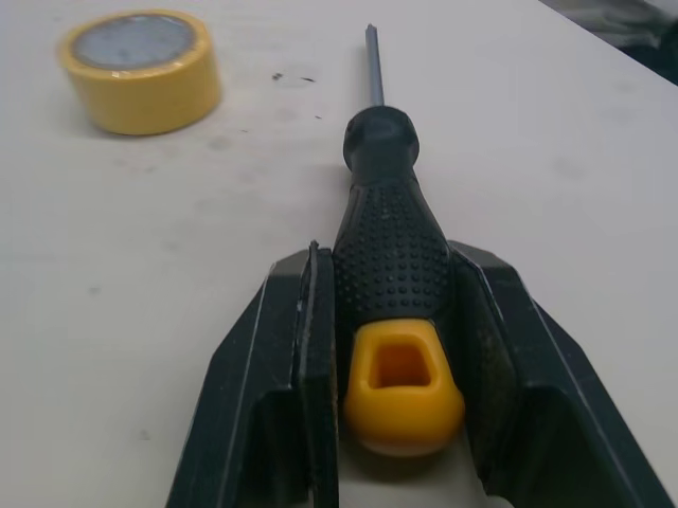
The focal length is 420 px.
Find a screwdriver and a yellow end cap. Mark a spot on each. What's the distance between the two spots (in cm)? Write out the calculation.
Screwdriver: pixel (394, 277), depth ≈ 8.0 cm
Yellow end cap: pixel (404, 404), depth ≈ 6.8 cm
Offset across the image ≈ 2.0 cm
Depth offset = 8.0 - 6.8 = 1.2 cm
Total distance = √(offset across the image² + depth offset²) = √(2.0² + 1.2²) = 2.3 cm
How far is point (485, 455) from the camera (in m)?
0.066
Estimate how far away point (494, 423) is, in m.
0.064
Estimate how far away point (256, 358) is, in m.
0.060
